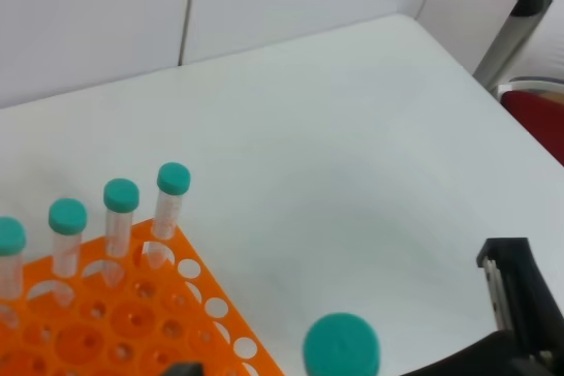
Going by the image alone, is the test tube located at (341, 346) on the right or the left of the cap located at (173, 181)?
Right
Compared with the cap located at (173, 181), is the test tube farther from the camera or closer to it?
Closer
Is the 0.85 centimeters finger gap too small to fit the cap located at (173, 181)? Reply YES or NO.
YES
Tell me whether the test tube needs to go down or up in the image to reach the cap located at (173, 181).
Up
